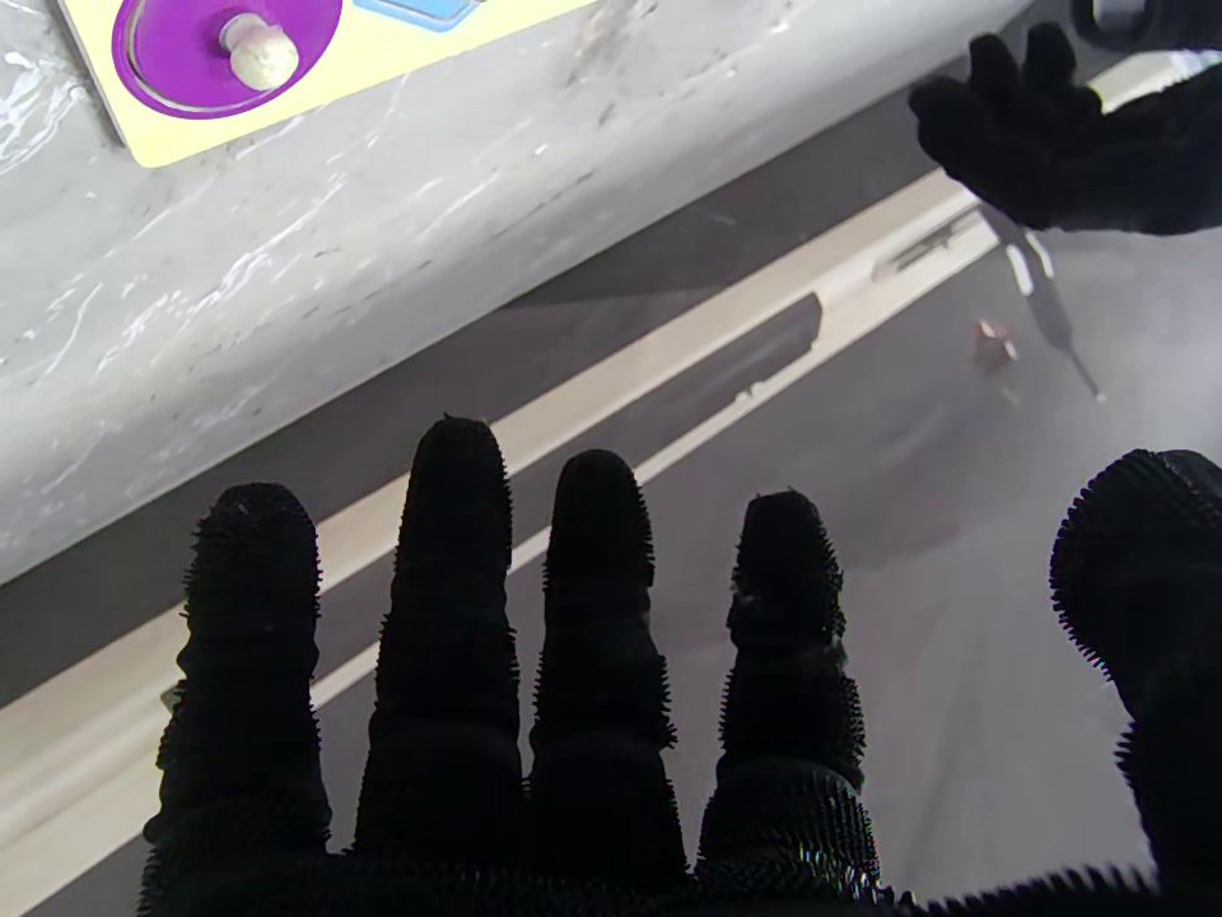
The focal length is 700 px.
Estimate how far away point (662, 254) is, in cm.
58.4
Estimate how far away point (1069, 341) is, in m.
0.76
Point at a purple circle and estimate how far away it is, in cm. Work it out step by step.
Position in the image: (169, 55)
Opposite edges: (113, 59), (318, 59)
Apparent size = 318 − 113 = 205 px
Real size ≈ 4.4 cm
Depth = focal length × real size / apparent size = 700 × 4.4 / 205 = 15.0 cm
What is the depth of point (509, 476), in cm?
52.8
